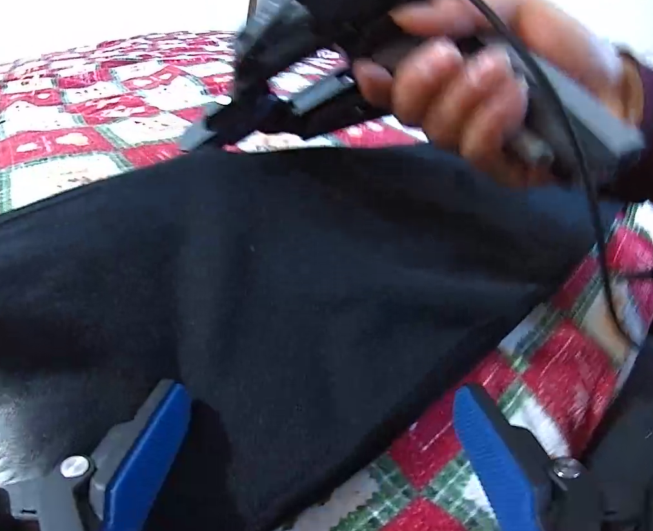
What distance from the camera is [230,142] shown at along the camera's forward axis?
212 millimetres

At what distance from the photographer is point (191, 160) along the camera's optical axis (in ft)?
0.603

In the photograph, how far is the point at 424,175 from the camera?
249 millimetres

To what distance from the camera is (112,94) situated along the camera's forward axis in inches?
17.01

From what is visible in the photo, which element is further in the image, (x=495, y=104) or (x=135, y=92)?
(x=135, y=92)

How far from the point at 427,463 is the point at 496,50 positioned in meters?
0.165

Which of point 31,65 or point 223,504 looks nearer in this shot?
point 223,504

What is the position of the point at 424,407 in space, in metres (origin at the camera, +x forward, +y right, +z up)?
(0.138, 0.037, -0.053)

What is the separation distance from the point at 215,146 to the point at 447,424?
7.19 inches

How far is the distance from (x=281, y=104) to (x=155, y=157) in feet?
0.338

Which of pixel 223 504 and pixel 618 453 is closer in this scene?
pixel 223 504

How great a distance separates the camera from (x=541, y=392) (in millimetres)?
168

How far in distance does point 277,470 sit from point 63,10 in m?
2.433

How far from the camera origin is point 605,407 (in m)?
0.193

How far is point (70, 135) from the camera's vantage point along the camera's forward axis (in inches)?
10.64

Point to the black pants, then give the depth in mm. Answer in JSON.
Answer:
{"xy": [228, 280], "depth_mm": 147}

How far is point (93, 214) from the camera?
5.51 inches

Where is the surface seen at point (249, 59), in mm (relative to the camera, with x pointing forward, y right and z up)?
(162, -35, 95)
